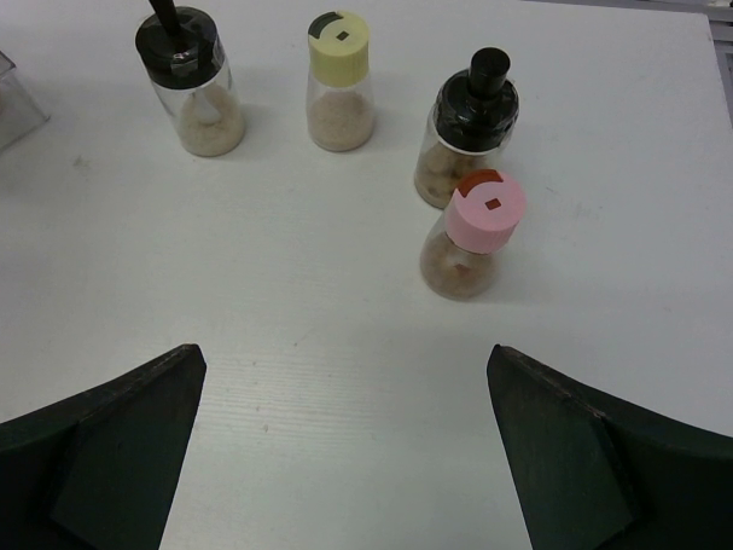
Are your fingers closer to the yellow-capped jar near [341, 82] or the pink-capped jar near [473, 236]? The pink-capped jar.
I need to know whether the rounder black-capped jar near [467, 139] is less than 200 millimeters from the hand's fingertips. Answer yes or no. No.
